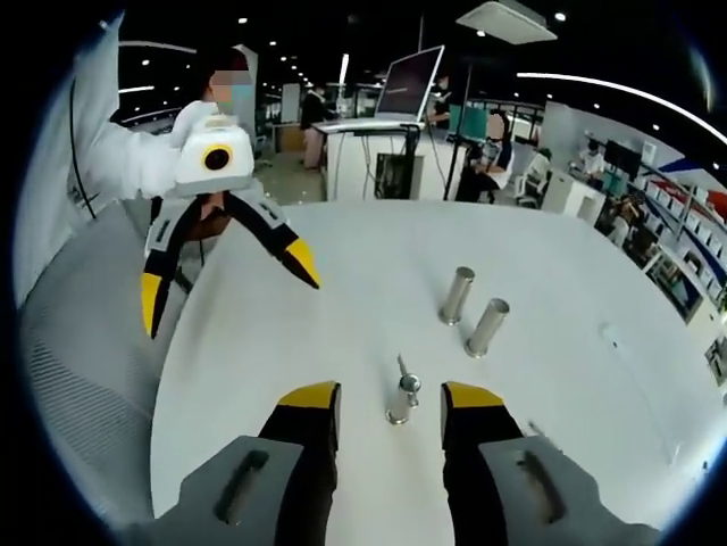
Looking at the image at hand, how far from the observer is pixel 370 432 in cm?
15.8

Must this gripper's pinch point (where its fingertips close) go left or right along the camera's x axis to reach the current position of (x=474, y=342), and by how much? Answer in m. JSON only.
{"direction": "right", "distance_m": 0.090}

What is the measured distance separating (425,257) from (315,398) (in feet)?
0.950

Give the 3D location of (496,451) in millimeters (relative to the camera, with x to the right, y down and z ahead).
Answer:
(36, 51, 52)

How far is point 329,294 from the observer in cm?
27.6

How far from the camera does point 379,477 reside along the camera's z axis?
129 millimetres

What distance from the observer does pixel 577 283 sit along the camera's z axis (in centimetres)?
33.5

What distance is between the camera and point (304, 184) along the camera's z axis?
2.699m

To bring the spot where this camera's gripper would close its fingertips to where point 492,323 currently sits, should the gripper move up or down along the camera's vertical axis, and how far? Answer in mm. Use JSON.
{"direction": "up", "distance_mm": 22}

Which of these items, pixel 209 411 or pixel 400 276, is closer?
pixel 209 411

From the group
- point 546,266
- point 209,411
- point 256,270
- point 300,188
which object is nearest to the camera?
point 209,411

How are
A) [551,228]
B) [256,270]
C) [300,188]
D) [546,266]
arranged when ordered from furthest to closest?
[300,188] → [551,228] → [546,266] → [256,270]

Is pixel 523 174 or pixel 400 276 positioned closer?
pixel 400 276

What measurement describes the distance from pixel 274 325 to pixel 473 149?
2.271m

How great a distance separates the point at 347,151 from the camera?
1.702 meters

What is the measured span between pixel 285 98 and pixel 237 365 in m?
5.143

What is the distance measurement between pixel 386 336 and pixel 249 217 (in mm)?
179

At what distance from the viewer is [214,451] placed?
120 millimetres

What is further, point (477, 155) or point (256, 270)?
point (477, 155)

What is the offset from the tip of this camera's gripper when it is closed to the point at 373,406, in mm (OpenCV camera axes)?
(-8, 42, 50)

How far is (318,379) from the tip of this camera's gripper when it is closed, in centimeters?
8.9

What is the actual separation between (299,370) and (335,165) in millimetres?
1876

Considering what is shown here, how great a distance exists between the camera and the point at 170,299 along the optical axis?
225mm

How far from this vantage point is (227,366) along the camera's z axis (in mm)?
185

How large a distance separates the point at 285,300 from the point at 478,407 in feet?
0.769

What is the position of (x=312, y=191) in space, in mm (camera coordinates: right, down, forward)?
(-720, -964, 2493)

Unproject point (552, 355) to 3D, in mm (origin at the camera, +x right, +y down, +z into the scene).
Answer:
(203, 89, 216)
